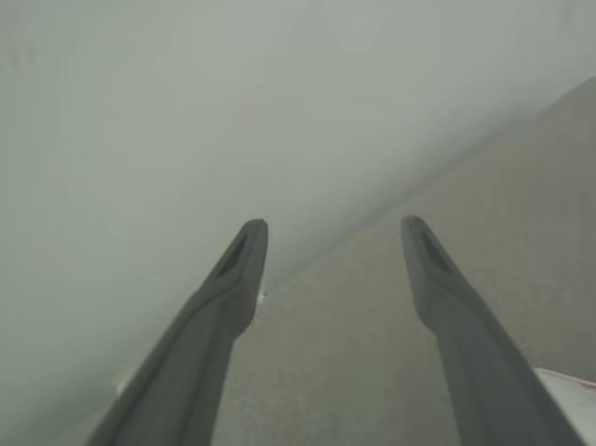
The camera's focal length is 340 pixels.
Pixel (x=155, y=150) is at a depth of 398 millimeters.
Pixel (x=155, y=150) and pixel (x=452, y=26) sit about 412 millimeters from each other.
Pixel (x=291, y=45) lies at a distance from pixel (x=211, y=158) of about 161 millimeters.
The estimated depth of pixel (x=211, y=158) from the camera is 425 millimeters.
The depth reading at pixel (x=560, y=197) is 317 millimeters.
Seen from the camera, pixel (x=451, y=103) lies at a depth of 504 millimeters.
